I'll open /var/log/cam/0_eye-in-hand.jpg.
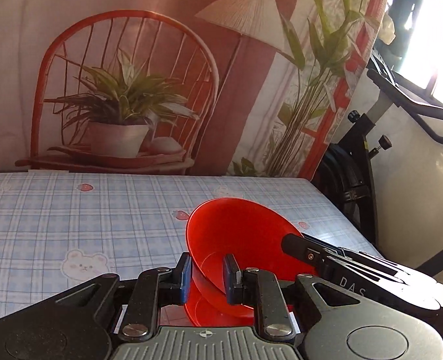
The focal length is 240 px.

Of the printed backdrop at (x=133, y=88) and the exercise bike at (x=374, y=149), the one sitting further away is the exercise bike.
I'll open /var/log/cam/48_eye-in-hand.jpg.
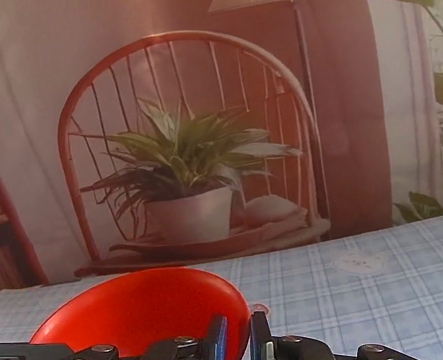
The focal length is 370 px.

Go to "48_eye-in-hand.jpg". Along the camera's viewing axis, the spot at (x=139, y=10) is 49.1 cm out.
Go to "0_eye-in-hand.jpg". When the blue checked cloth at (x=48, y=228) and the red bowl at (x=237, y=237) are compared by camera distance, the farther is the blue checked cloth.
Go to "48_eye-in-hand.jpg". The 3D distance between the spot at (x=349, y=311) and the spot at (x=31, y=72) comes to 56.0 cm.
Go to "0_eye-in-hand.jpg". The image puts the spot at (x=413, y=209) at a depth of 83.3 cm.
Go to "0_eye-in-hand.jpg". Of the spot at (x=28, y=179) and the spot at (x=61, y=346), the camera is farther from the spot at (x=28, y=179).
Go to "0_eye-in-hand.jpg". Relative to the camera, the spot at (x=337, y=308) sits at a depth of 6.4 cm.
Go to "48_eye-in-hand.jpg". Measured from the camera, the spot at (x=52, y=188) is 59.5 cm away.
